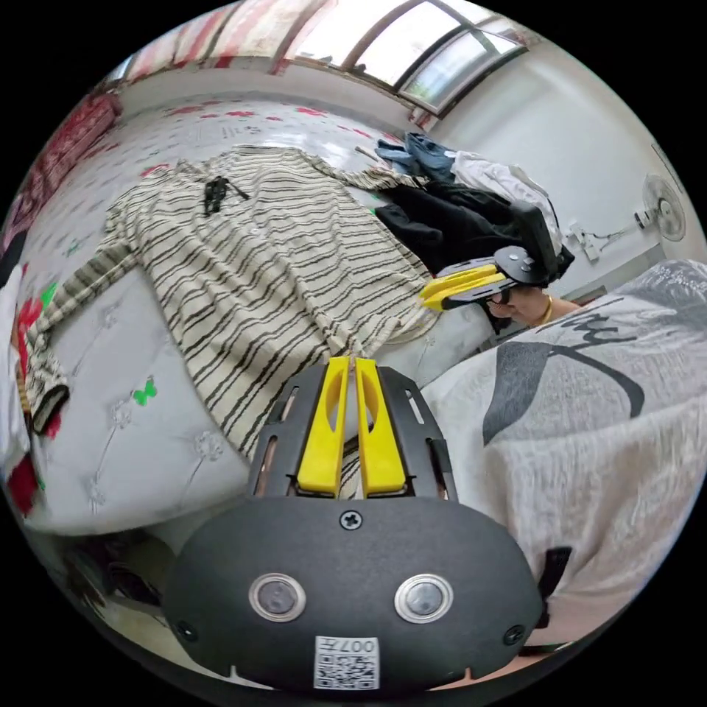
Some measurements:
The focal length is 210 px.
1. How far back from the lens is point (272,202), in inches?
12.7 inches
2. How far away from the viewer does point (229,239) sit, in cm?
26.0 centimeters
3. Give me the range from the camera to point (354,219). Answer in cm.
41.3 centimeters
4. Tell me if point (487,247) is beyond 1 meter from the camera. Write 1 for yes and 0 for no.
0
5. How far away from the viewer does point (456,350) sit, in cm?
45.2 centimeters
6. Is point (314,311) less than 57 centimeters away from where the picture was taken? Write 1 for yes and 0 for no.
1
